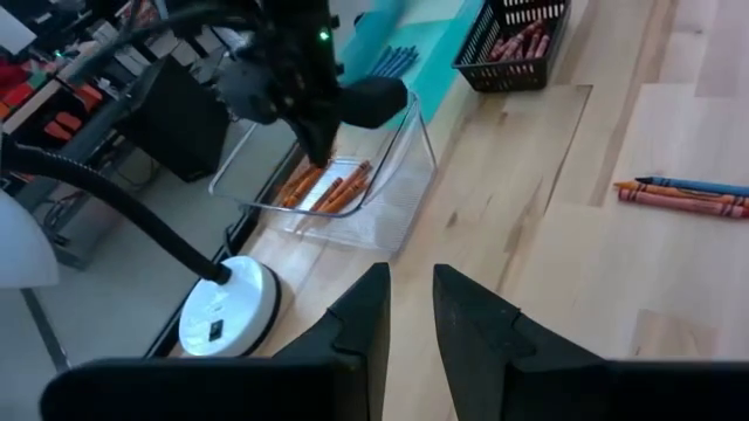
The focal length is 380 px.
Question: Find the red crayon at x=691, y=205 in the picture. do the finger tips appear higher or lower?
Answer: lower

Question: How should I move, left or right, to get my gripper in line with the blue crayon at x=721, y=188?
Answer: right

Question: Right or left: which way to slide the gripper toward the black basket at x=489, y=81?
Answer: right

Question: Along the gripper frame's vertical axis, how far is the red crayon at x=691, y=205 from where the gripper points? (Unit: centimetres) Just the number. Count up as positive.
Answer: -3.8

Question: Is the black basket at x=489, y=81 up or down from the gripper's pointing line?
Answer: up

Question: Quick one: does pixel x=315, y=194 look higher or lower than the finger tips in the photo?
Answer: higher

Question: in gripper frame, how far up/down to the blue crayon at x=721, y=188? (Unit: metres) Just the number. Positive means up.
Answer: -0.025

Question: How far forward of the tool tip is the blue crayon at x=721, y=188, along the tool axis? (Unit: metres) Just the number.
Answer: 0.182

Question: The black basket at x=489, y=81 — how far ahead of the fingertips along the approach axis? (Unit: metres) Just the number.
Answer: 0.382

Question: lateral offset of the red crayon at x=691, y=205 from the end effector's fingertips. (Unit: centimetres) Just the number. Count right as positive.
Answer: 23.4

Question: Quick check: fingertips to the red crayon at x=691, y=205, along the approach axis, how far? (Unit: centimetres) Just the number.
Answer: 18.2

